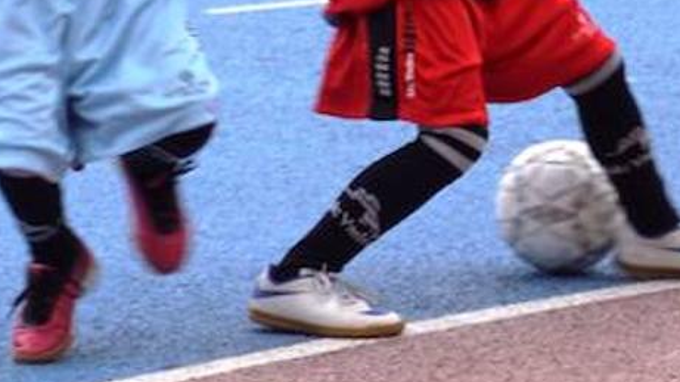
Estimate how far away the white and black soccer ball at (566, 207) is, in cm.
552.7
